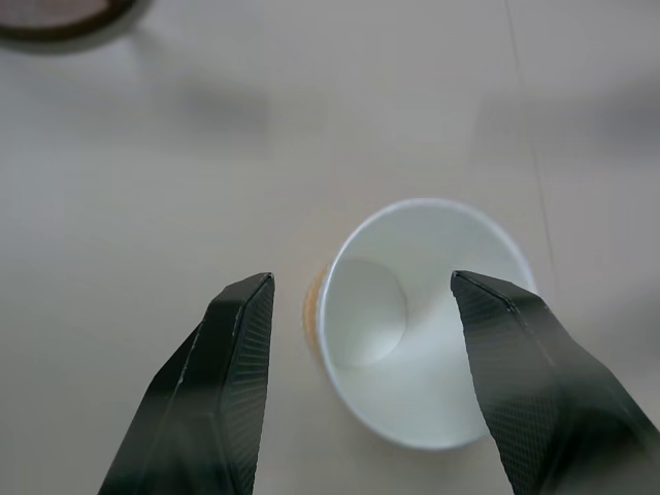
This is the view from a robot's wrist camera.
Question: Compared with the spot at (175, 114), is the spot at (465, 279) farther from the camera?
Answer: no

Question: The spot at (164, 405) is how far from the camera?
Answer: The spot at (164, 405) sits about 5.9 centimeters away.

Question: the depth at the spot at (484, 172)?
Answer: Maybe 23.4 centimeters.

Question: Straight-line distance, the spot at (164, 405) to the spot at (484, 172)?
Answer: approx 22.0 centimeters

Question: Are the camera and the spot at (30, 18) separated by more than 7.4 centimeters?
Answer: yes

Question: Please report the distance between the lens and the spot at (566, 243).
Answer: Its depth is about 24.6 centimeters.

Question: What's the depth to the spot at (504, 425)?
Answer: The spot at (504, 425) sits about 7.4 centimeters away.

